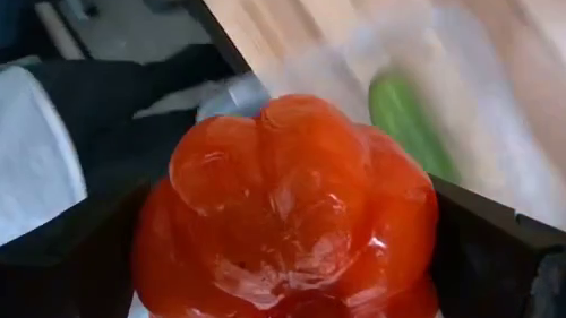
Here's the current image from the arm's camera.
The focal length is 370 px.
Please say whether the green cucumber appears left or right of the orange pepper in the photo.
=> Right.
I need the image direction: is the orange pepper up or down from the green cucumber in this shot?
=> Down.
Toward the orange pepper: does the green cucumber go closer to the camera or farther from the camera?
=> Closer.
